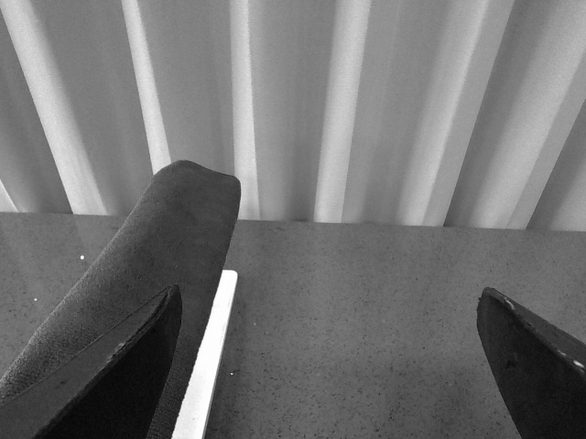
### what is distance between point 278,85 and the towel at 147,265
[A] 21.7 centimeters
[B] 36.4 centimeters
B

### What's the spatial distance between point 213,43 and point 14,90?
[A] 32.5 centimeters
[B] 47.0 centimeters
A

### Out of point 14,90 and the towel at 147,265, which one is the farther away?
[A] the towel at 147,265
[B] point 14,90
B

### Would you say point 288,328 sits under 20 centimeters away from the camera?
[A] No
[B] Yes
A

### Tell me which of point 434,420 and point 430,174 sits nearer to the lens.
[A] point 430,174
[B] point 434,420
B

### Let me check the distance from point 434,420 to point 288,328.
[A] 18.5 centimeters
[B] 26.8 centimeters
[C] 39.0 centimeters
A

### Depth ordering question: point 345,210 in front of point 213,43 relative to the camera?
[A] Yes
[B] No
B

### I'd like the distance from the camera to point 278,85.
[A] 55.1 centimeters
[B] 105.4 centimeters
A

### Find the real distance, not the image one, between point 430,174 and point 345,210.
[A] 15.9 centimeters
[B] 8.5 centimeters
A

